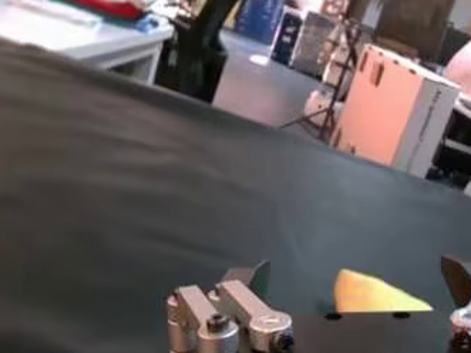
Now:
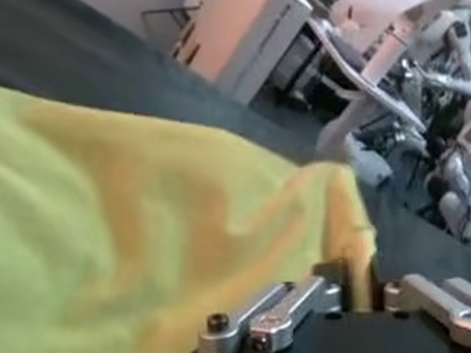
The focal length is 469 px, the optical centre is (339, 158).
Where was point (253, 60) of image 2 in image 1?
[417, 148]
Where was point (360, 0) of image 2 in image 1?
out of view
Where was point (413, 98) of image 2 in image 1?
out of view
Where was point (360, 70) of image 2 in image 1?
out of view
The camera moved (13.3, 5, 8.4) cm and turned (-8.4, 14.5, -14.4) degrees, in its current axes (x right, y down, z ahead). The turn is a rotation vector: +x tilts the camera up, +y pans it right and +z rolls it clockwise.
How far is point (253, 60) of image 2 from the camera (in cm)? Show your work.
In image 1: (417, 148)
Lens distortion: small
With the camera's turn undone = (417, 148) rotated by (8.4, -14.5, 14.4) degrees = (307, 84)
Shift in x = 307 - 253 = 54 px
Pixels from centre = 307 - 339 = -32 px
Depth = (focal length × move right - pixels from centre × move ahead) / shift = (469 × 13.3 - (-32) × 8.4) / 54 = (6237.7 - (-268.8)) / 54 = 6506.5 / 54 = 120.5 cm
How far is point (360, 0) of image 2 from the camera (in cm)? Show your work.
In image 1: out of view, so can't triangulate
Depth ≈ 274.7 cm
